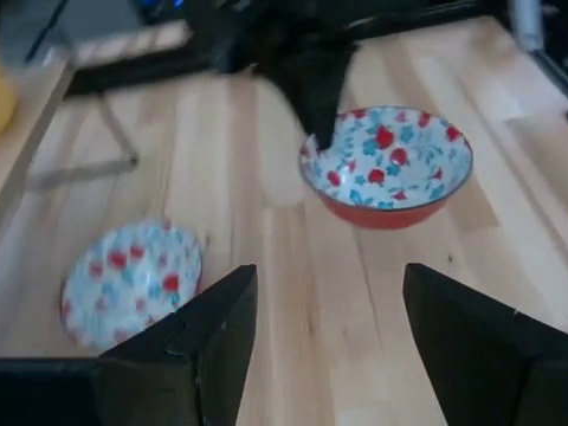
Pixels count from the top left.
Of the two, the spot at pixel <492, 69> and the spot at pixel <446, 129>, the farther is the spot at pixel <492, 69>.
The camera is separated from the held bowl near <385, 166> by 311mm.
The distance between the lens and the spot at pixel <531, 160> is 383mm.
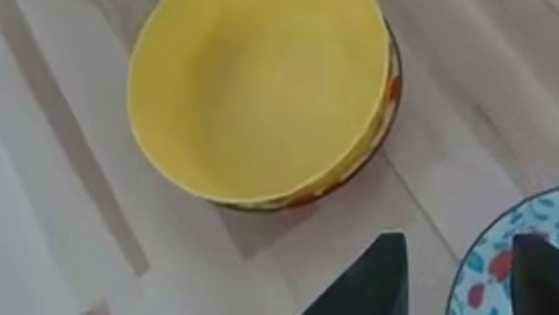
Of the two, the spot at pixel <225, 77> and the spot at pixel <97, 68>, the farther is the spot at pixel <97, 68>.
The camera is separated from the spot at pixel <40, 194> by 398mm.
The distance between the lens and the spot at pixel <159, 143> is 308mm.
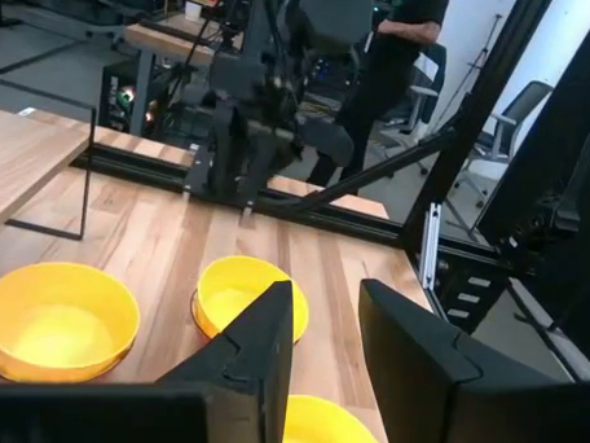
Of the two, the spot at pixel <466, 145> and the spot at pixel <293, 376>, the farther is the spot at pixel <466, 145>.
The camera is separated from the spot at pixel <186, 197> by 715mm.
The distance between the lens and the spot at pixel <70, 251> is 516mm.
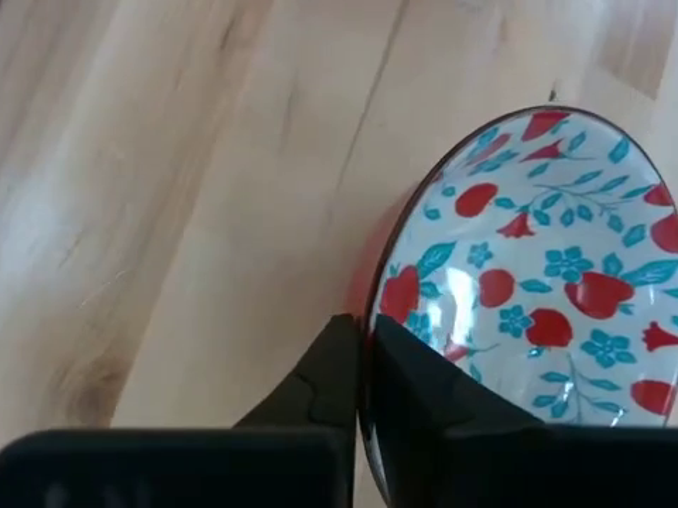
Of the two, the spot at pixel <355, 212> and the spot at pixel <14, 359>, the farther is the spot at pixel <355, 212>.
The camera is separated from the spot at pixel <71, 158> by 135mm.
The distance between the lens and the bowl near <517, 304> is 159mm.
